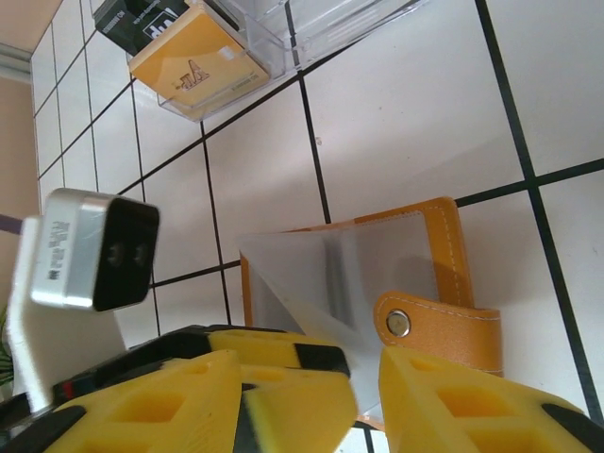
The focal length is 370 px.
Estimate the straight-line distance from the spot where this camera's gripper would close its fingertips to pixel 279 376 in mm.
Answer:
29

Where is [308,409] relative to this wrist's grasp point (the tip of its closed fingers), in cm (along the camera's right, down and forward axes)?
(0.0, 1.9, 1.9)

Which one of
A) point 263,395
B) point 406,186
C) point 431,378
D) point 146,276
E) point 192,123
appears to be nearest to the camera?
point 431,378

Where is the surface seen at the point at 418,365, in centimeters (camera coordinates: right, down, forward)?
(2.5, 2.9, 7.9)

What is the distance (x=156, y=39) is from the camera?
0.228 m

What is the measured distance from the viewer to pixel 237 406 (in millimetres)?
91

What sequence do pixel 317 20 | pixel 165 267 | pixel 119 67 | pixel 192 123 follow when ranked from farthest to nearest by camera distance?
pixel 119 67 > pixel 165 267 > pixel 192 123 > pixel 317 20

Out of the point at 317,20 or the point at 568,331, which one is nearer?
the point at 568,331

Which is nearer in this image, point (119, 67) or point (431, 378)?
point (431, 378)

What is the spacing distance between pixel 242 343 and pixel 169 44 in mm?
183

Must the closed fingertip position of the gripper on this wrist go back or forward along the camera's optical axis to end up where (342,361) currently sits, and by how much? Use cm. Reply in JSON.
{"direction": "forward", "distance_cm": 6.8}

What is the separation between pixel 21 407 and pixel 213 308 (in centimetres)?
14.1

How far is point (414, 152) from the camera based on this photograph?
17.7 cm

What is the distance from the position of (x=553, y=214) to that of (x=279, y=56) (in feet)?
0.583

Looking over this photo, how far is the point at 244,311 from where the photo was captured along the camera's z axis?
25.2cm

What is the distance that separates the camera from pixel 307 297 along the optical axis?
0.199 m

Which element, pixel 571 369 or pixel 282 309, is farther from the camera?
pixel 282 309

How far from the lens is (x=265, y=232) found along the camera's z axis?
0.241m

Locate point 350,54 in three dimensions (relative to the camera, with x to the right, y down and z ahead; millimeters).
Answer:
(26, -95, 200)

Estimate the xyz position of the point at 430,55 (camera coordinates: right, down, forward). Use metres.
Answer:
(0.060, -0.081, 0.172)

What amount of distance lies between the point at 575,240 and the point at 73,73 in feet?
1.795

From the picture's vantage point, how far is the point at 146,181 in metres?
0.341

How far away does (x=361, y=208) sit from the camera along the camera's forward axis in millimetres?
194

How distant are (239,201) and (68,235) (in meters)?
0.136

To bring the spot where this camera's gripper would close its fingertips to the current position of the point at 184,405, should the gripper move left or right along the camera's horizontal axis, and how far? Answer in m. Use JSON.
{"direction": "left", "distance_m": 0.022}

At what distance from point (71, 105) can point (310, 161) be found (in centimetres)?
40.4

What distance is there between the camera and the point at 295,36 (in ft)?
0.740
